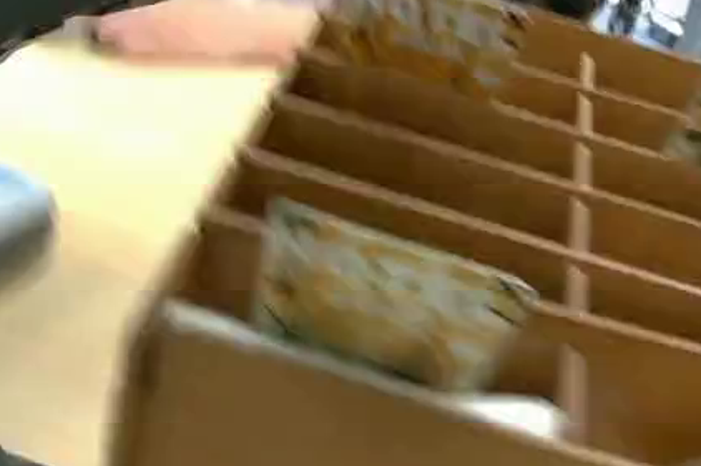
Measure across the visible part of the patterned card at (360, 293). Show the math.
True span ≈ 5.6 cm
Endpoints: (261, 260), (511, 344)
Span in pixels = √((511 − 261)² + (344 − 260)²) = 264 px
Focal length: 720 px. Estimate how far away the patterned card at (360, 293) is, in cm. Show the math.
Depth = focal length × true span / span in pixels = 720 × 5.6 / 264 = 15.3 cm
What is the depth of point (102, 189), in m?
0.329
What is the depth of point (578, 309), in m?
0.182
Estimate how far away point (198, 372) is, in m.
0.157
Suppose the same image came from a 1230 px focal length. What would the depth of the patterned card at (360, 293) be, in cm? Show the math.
Depth = focal length × true span / span in pixels = 1230 × 5.6 / 264 = 26.1 cm
